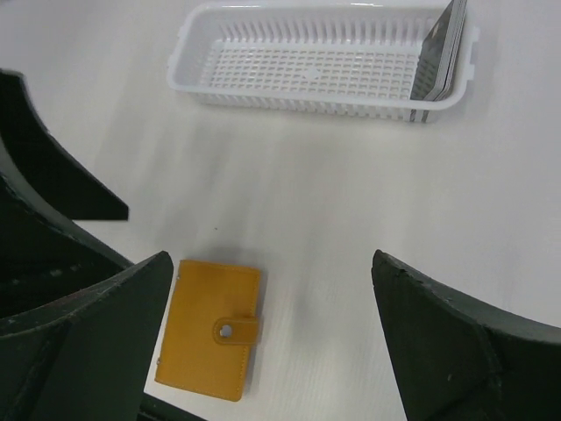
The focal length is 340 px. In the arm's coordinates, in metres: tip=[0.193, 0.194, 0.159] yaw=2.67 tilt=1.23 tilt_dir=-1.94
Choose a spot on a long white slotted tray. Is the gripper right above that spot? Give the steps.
Long white slotted tray: at (331, 57)
Spot straight below the gripper: (322, 295)
Error right in the image: about 0.020 m
Error up in the image: about 0.228 m
Image right, in the arm's axes = (cos(yaw), sin(yaw)) = (cos(2.67), sin(2.67)) = (-0.891, 0.454)
Image up, in the arm's axes = (-sin(yaw), cos(yaw)) = (-0.454, -0.891)
Move = error right * image right + error up * image up = 0.020 * (-0.891, 0.454) + 0.228 * (-0.454, -0.891) = (-0.121, -0.194) m
Goal = tip + move = (0.193, 0.194) + (-0.121, -0.194) = (0.072, 0.000) m
Length of the move = sqrt((-0.121)^2 + (-0.194)^2) = 0.229 m
Lined up (within 0.02 m)? 0.229 >= 0.02, so no
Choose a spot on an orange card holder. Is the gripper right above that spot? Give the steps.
Orange card holder: at (213, 324)
Spot straight below the gripper: (322, 295)
Error right in the image: about -0.089 m
Error up in the image: about -0.023 m
Image right, in the arm's axes = (cos(yaw), sin(yaw)) = (cos(2.67), sin(2.67)) = (-0.891, 0.454)
Image up, in the arm's axes = (-sin(yaw), cos(yaw)) = (-0.454, -0.891)
Move = error right * image right + error up * image up = -0.089 * (-0.891, 0.454) + (-0.023) * (-0.454, -0.891) = (0.090, -0.020) m
Goal = tip + move = (0.193, 0.194) + (0.090, -0.020) = (0.283, 0.174) m
Length of the move = sqrt(0.090^2 + (-0.020)^2) = 0.092 m
Lined up (within 0.02 m)? 0.092 >= 0.02, so no
